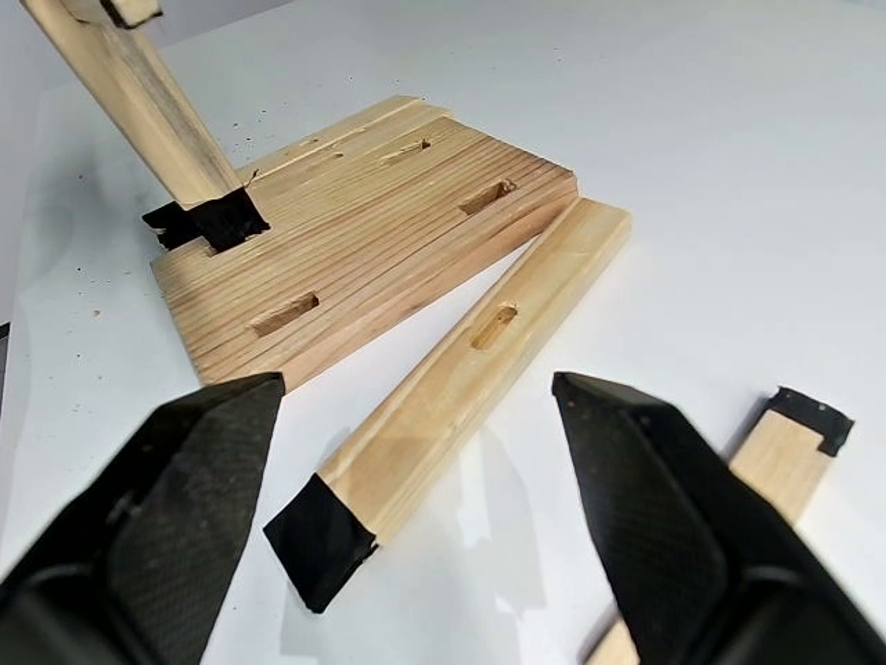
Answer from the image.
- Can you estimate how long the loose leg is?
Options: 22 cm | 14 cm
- 22 cm
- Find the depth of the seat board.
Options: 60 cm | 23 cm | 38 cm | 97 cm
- 23 cm
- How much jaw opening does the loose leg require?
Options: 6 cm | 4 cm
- 4 cm
